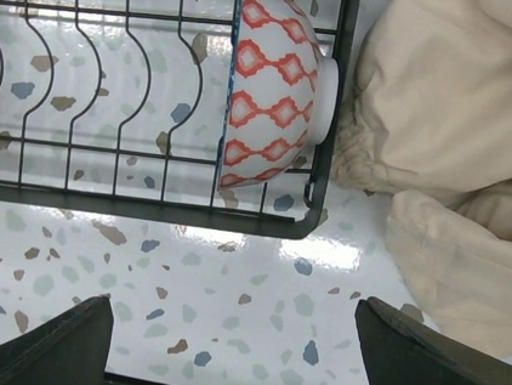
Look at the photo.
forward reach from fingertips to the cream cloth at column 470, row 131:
14.1 cm
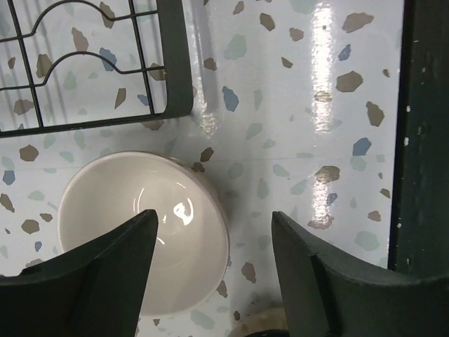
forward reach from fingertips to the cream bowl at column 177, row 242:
2.7 cm
